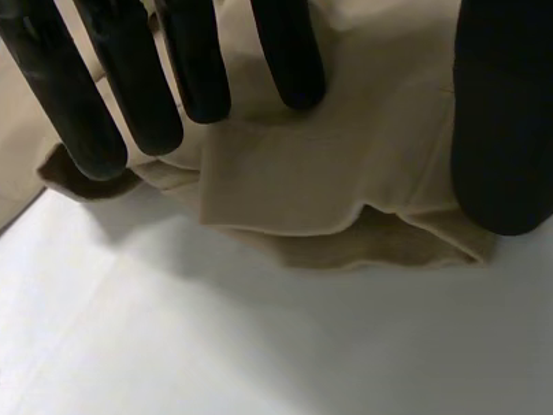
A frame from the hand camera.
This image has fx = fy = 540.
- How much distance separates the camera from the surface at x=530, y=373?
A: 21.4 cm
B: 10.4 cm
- B
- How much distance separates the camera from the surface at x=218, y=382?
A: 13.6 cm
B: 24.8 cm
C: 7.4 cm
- A
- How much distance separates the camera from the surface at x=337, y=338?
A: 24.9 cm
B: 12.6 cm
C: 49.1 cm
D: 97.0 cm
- B
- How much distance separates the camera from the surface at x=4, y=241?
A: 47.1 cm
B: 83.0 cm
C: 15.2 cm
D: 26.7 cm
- D
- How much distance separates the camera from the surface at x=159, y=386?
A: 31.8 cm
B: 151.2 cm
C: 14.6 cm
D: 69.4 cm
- C
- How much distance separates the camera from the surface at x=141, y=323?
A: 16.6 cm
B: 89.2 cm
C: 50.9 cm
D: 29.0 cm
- A
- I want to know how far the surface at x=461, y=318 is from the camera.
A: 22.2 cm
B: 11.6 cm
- B
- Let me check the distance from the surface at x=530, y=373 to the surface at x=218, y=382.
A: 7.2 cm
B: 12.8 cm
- A
